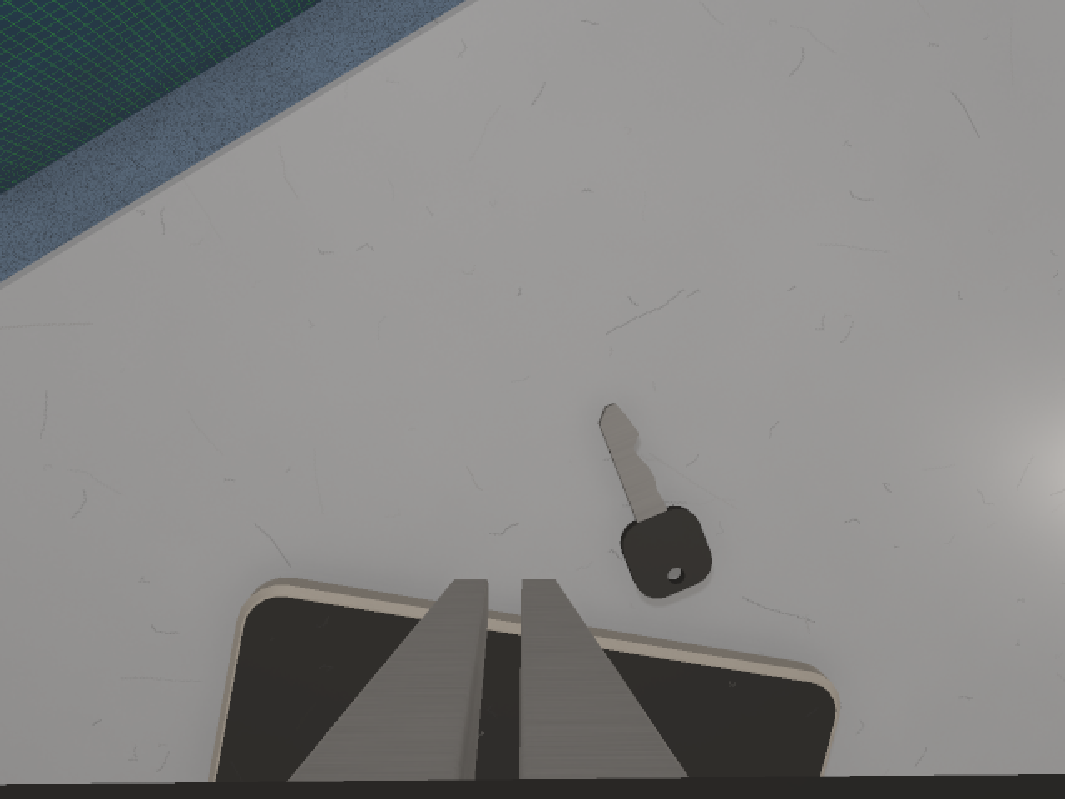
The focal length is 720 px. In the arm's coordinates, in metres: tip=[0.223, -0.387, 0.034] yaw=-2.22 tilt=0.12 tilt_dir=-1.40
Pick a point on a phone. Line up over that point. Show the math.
Phone: pixel (355, 630)
Spot straight below the gripper: (492, 511)
Error right in the image: about -0.031 m
Error up in the image: about -0.024 m
Image right, in the arm's axes = (cos(yaw), sin(yaw)) = (cos(-2.22), sin(-2.22)) = (-0.605, -0.797)
Image up, in the arm's axes = (-sin(yaw), cos(yaw)) = (0.797, -0.605)
Move = error right * image right + error up * image up = -0.031 * (-0.605, -0.797) + (-0.024) * (0.797, -0.605) = (0.000, 0.039) m
Target = tip + move = (0.223, -0.387) + (0.000, 0.039) = (0.223, -0.348) m
Length of the move = sqrt(0.000^2 + 0.039^2) = 0.039 m
Already lined up (within 0.02 m)? 0.039 >= 0.02, so no
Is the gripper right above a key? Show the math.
Key: pixel (654, 523)
Spot straight below the gripper: (492, 511)
Error right in the image: about 0.037 m
Error up in the image: about -0.003 m
Image right, in the arm's axes = (cos(yaw), sin(yaw)) = (cos(-2.22), sin(-2.22)) = (-0.605, -0.797)
Image up, in the arm's axes = (-sin(yaw), cos(yaw)) = (0.797, -0.605)
Move = error right * image right + error up * image up = 0.037 * (-0.605, -0.797) + (-0.003) * (0.797, -0.605) = (-0.025, -0.028) m
Target = tip + move = (0.223, -0.387) + (-0.025, -0.028) = (0.198, -0.415) m
Length of the move = sqrt((-0.025)^2 + (-0.028)^2) = 0.038 m
Lined up (within 0.02 m)? 0.038 >= 0.02, so no
